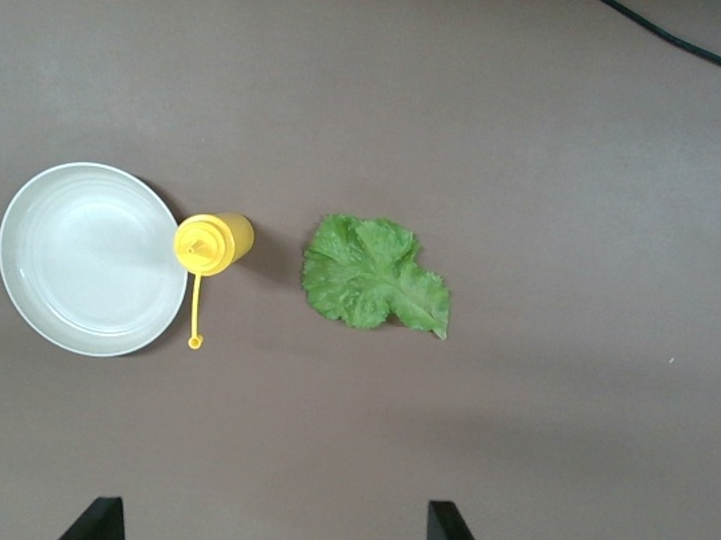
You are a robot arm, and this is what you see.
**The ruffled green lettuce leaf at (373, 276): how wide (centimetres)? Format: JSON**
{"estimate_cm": 14.4}

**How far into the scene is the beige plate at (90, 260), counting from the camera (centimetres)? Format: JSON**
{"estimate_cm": 54.6}

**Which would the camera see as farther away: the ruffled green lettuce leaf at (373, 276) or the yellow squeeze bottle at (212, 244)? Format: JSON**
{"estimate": "ruffled green lettuce leaf"}

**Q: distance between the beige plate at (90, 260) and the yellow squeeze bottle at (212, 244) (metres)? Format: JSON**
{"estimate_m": 0.225}

